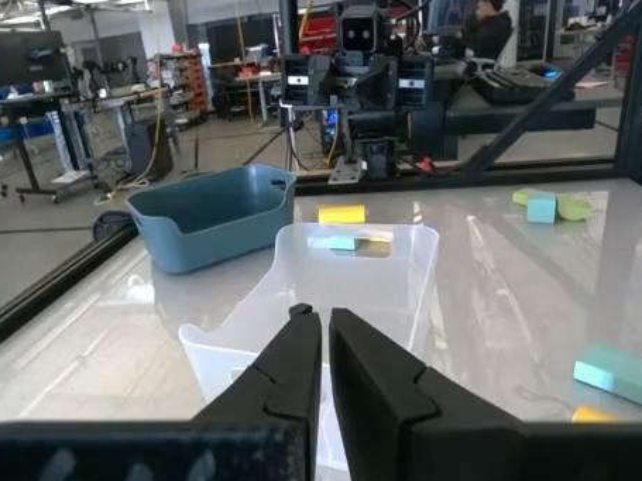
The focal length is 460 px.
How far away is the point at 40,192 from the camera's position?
3702mm

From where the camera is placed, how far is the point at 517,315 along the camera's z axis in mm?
474

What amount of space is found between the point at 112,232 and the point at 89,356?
12.60 inches

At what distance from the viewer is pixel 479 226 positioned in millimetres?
663

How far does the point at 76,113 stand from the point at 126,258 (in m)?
4.265

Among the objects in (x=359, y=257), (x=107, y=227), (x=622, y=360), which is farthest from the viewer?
(x=107, y=227)

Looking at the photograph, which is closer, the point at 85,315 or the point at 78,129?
the point at 85,315

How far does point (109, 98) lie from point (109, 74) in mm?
281

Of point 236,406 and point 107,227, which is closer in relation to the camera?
point 236,406

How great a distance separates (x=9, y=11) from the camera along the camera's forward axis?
4147 mm

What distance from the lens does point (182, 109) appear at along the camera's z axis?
466.2cm

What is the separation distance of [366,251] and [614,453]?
1.473ft

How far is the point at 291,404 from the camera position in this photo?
6.1 cm

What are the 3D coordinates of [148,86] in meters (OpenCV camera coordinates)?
(-1.733, -1.545, 4.466)

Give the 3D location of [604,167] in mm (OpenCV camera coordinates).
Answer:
(493, -128, 837)

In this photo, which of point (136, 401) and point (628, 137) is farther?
point (628, 137)

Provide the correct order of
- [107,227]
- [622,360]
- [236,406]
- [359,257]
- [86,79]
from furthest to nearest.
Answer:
[86,79] → [107,227] → [359,257] → [622,360] → [236,406]

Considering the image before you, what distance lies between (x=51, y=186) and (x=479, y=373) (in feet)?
14.262

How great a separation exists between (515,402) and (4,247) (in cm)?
339.9

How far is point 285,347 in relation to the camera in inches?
3.21

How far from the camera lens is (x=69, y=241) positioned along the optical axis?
2850mm

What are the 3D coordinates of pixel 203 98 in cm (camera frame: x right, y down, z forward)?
(-123.6, -149.6, 472.4)

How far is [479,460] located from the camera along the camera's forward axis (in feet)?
0.137
